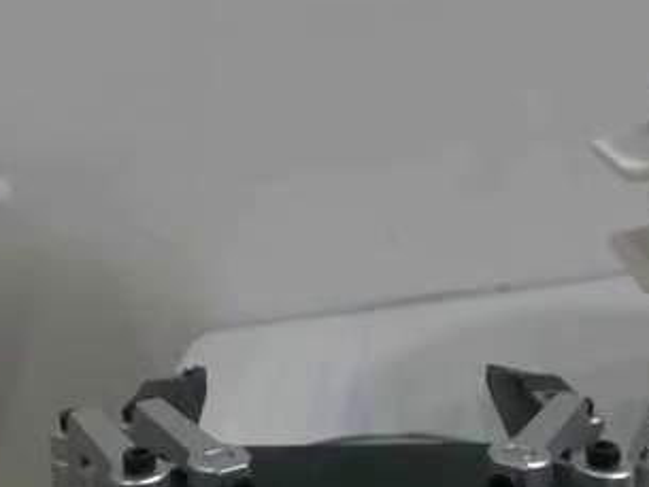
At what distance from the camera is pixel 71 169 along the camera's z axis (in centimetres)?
71.2

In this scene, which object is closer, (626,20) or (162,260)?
(626,20)

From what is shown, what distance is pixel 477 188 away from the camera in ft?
2.249

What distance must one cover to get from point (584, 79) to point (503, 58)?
0.255ft

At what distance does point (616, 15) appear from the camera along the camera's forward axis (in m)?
0.627

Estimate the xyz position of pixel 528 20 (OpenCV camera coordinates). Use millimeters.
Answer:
(187, -205, 634)

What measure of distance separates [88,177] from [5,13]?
178 millimetres

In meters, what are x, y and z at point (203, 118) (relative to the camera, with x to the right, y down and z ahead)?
(-0.120, -0.124, 0.685)

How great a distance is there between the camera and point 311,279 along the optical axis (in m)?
0.727

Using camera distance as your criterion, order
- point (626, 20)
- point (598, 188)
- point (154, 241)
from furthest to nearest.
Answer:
point (154, 241) > point (598, 188) > point (626, 20)

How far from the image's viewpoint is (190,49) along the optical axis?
2.186 ft

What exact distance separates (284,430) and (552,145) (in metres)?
0.367

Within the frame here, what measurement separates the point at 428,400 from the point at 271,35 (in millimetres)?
363

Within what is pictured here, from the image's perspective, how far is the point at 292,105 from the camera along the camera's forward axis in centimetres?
67.5

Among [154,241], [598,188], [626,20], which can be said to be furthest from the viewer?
[154,241]

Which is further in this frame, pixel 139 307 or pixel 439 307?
pixel 139 307

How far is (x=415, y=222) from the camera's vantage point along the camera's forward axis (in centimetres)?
70.0

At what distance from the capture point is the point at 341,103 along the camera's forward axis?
0.670 meters

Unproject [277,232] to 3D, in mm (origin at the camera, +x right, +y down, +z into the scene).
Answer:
(-48, -11, 716)

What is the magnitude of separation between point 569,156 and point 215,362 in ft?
1.279

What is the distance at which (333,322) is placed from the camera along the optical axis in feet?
2.324

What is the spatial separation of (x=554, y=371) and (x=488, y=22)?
31.7 centimetres

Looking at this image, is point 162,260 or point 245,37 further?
point 162,260
